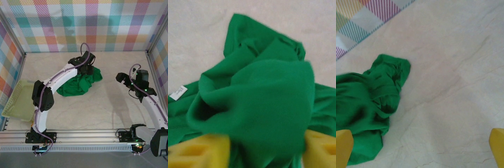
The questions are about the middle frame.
how far is the small white tag at (178, 92) in front of gripper along the direction its pointing
Use millimetres. Roughly is fine. Leave out the unit.

137

What side-to-side motion aligns the claw with the small white tag at (178, 92) (millimetres)? Roughly is fine. Leave out the unit. Count right as positive.

-145

